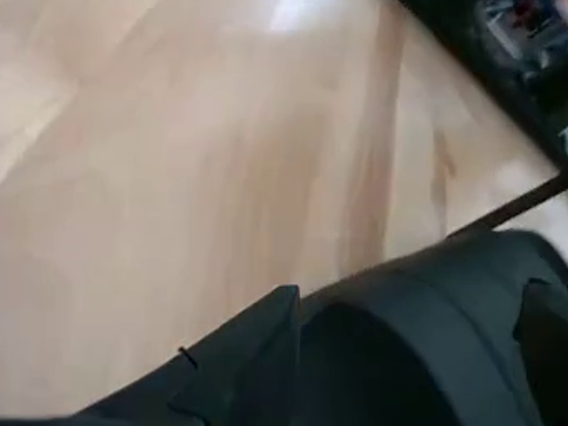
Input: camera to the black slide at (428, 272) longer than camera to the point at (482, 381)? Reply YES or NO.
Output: YES
